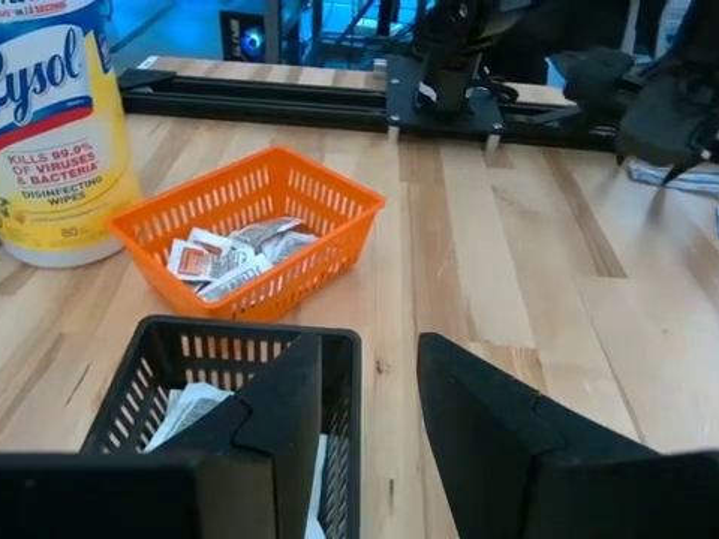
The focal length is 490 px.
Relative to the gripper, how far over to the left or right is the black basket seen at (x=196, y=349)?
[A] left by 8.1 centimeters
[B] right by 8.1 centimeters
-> A
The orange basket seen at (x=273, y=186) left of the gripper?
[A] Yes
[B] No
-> A
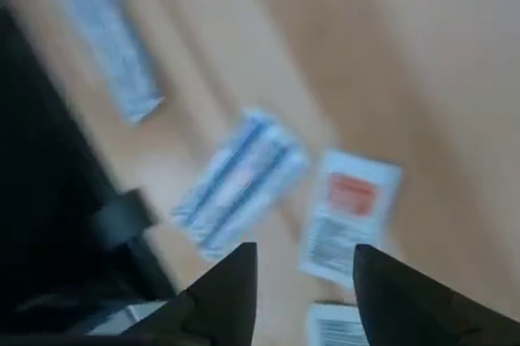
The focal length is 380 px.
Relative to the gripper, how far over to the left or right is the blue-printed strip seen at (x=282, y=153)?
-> Left by 0.6 centimeters.
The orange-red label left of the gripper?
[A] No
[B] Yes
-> A
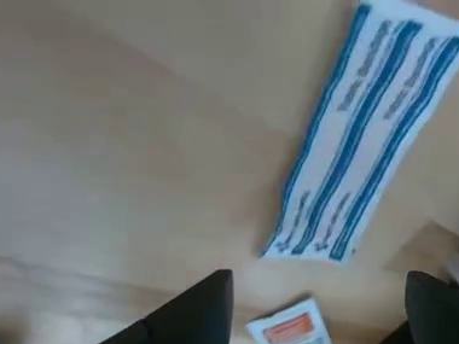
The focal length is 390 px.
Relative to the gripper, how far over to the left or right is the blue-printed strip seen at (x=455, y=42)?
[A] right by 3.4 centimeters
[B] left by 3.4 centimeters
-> A
